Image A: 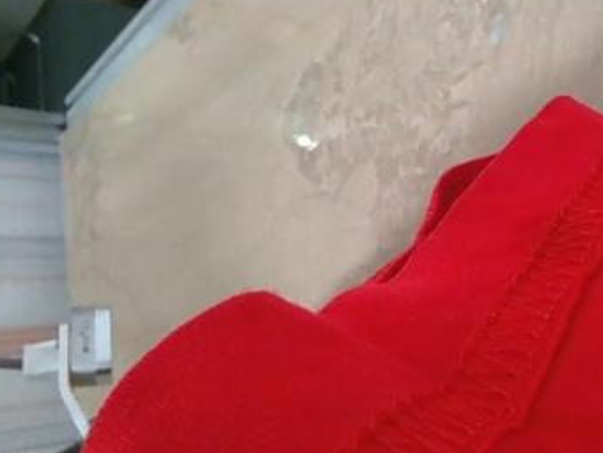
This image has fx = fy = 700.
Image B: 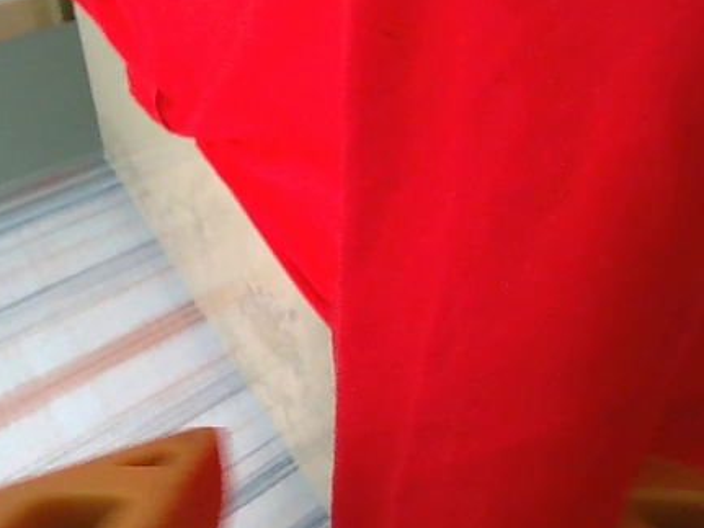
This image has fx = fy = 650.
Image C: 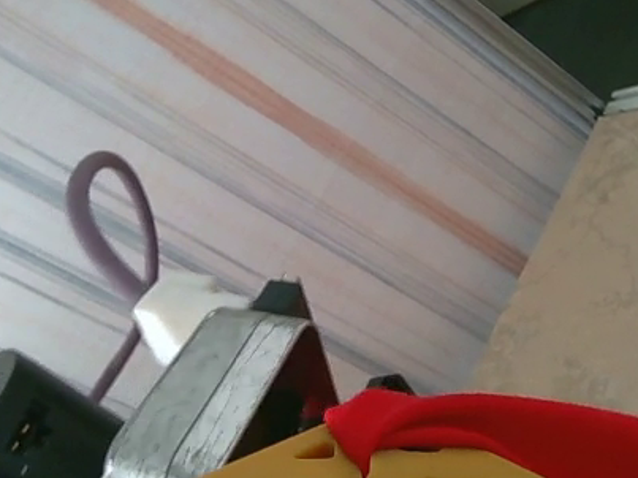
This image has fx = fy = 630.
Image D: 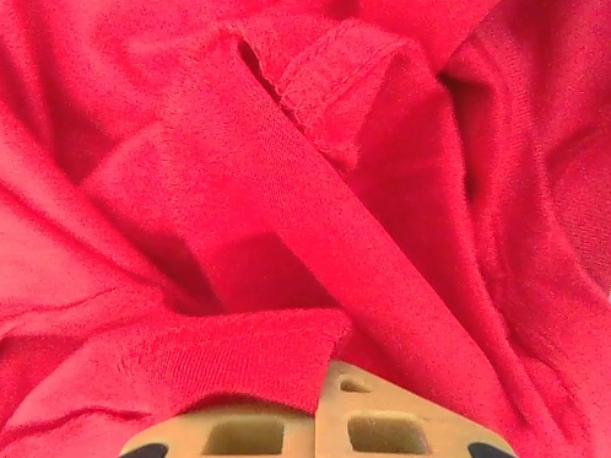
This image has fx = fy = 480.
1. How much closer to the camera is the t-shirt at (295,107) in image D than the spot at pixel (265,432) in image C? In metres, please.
0.029 m.
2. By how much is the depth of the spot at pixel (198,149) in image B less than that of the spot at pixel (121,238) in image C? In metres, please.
0.244 m.
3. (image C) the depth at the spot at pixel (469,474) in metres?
0.073 m.
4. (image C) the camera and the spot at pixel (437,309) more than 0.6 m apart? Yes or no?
Yes.
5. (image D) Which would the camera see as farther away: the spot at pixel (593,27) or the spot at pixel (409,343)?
The spot at pixel (593,27).
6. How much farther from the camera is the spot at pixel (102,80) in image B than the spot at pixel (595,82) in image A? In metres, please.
0.406 m.
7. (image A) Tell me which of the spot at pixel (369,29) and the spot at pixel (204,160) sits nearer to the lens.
The spot at pixel (369,29).
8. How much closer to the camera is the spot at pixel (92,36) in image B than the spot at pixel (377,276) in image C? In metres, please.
0.198 m.
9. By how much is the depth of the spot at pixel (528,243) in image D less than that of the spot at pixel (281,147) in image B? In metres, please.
0.229 m.
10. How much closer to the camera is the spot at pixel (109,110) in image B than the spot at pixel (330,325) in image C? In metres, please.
0.111 m.
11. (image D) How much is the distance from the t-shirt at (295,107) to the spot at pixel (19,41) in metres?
0.085 m.
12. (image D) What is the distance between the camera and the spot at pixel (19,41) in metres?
0.123 m.
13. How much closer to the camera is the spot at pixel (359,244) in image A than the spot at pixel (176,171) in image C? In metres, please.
0.368 m.
